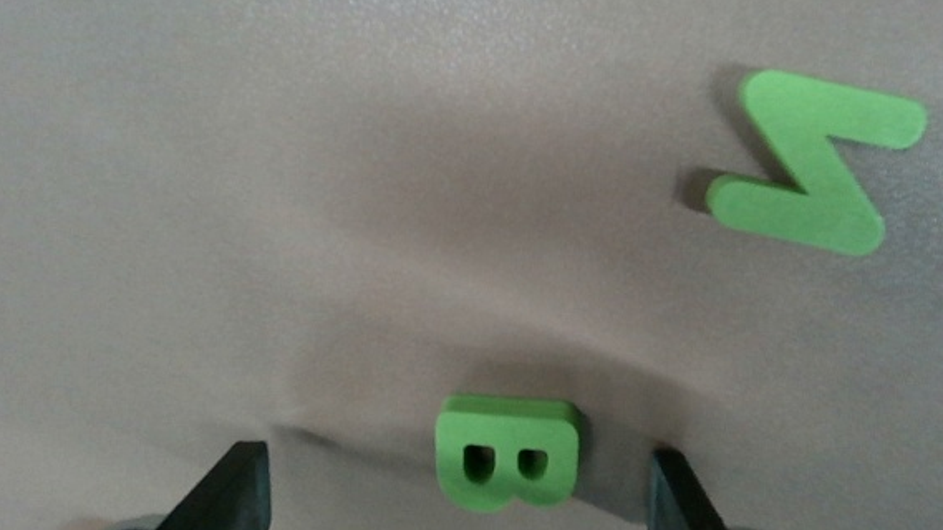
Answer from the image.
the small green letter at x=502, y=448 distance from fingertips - 32 mm
